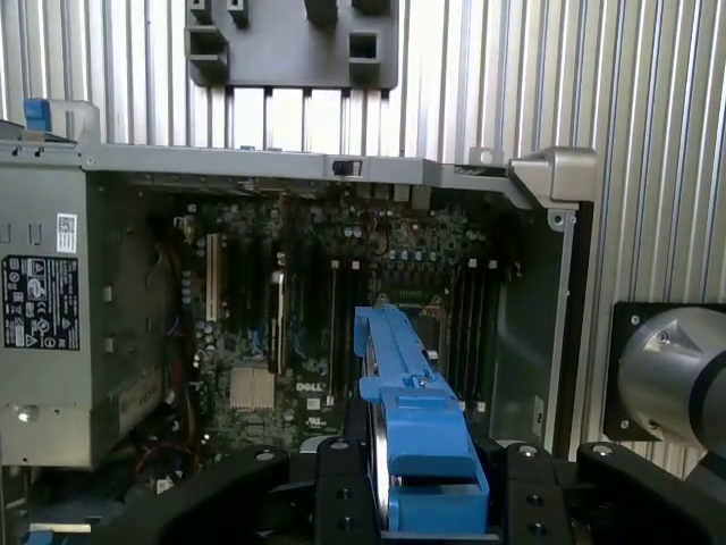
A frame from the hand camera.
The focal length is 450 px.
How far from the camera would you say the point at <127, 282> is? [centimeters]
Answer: 36 cm.
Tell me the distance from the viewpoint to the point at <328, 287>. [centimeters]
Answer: 46 cm.
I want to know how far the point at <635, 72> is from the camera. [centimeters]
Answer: 47 cm.
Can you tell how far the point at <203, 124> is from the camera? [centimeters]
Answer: 45 cm.
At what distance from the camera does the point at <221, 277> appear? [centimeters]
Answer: 45 cm.
